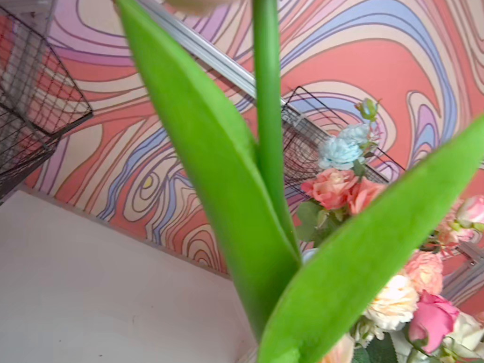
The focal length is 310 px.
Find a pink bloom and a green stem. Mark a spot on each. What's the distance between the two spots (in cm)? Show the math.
Pink bloom: at (331, 185), depth ≈ 46.0 cm
Green stem: at (273, 127), depth ≈ 8.1 cm
Gap across the image ≈ 8.1 cm
Depth gap = 46.0 − 8.1 = 37.9 cm
Distance = √(gap across the image² + depth gap²) = √(8.1² + 37.9²) = 38.8 cm
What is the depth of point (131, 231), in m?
0.810
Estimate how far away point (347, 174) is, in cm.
48.0
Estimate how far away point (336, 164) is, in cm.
49.7
